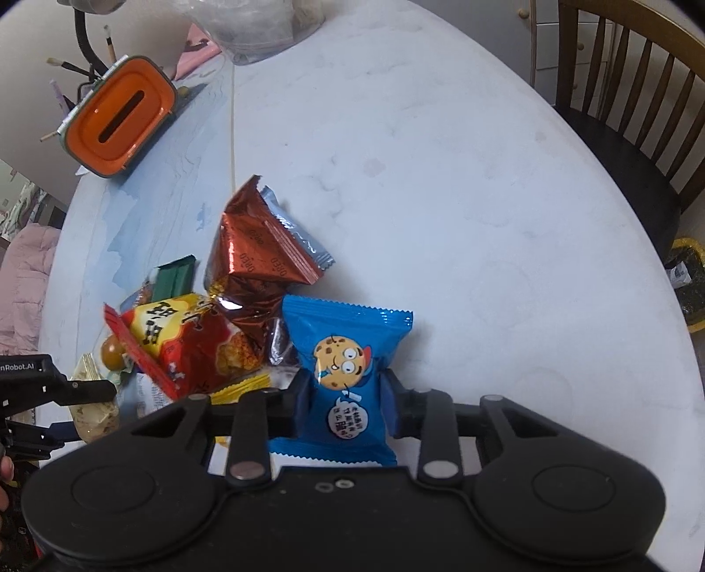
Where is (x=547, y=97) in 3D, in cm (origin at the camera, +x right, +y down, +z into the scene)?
(53.2, -53.5, 62.2)

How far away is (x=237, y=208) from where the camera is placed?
0.619ft

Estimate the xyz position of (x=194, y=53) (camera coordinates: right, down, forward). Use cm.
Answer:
(-35.1, -57.1, 53.5)

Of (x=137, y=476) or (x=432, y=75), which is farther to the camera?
(x=432, y=75)

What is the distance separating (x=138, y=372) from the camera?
26.5cm

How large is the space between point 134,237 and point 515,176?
0.416 meters

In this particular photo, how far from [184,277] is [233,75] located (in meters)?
0.383

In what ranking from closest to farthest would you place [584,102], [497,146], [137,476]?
[137,476] → [497,146] → [584,102]

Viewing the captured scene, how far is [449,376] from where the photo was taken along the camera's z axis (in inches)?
7.21

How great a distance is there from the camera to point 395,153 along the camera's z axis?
0.251 m

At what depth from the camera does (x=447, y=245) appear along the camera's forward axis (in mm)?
211

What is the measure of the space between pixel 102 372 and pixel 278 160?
0.996ft

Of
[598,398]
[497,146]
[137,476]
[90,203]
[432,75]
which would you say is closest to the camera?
[137,476]

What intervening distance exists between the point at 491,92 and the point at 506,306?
0.700ft

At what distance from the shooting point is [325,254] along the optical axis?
23.7 centimetres

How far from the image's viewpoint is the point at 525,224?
0.643 ft

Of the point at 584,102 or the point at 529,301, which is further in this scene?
the point at 584,102

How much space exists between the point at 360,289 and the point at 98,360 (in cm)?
32.0

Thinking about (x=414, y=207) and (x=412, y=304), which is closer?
(x=412, y=304)

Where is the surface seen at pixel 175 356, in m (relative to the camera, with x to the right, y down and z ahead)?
(-0.101, 0.033, 0.174)

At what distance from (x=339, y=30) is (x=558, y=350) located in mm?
507

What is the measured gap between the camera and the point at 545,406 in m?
0.157

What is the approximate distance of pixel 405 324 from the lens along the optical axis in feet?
0.482
